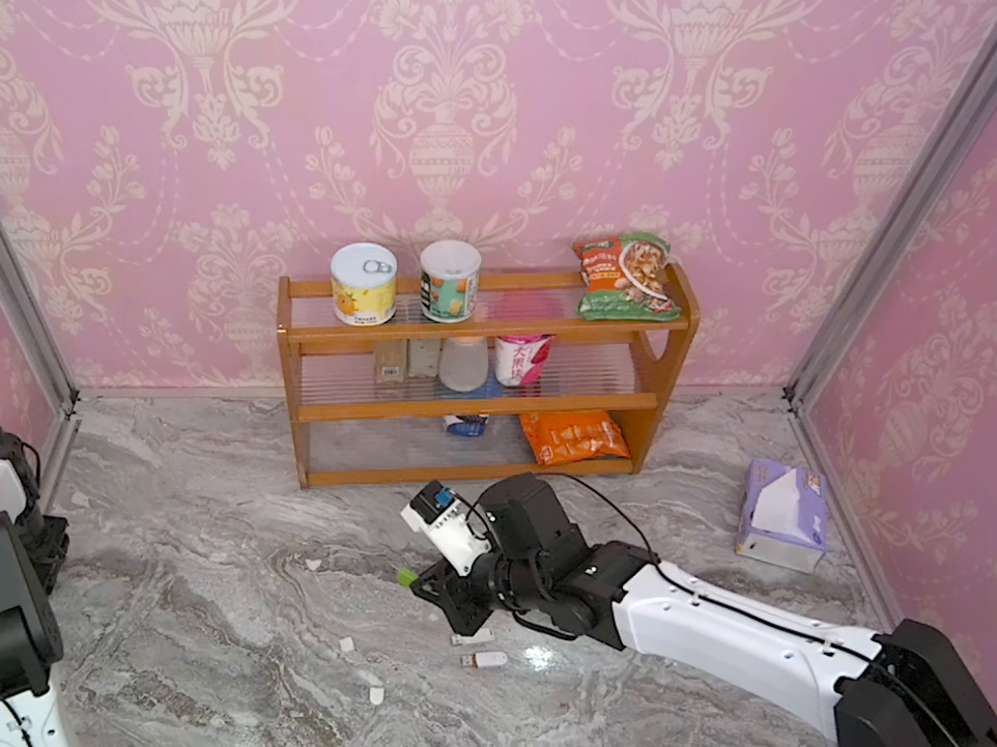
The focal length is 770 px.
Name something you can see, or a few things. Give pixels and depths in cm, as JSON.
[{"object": "orange snack bag", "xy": [558, 437], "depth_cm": 111.4}, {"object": "pink white cup", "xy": [521, 361], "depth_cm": 98.4}, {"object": "white plastic bottle", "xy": [463, 360], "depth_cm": 100.7}, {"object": "green orange can", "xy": [449, 267], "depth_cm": 86.2}, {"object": "yellow white can", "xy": [364, 275], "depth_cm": 86.6}, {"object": "wooden shelf rack", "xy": [532, 383], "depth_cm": 99.6}]
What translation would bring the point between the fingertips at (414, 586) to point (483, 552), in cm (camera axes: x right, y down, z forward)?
6.8, -4.6, -7.6
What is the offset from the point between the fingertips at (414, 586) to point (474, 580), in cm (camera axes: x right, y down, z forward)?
5.6, -2.2, -9.9
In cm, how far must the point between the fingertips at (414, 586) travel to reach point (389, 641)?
13.8
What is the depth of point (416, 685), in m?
0.926
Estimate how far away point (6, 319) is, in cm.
110.8
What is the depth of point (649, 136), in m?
0.930
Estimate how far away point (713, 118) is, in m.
0.913
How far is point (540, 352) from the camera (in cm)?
98.4
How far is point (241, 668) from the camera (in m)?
0.939
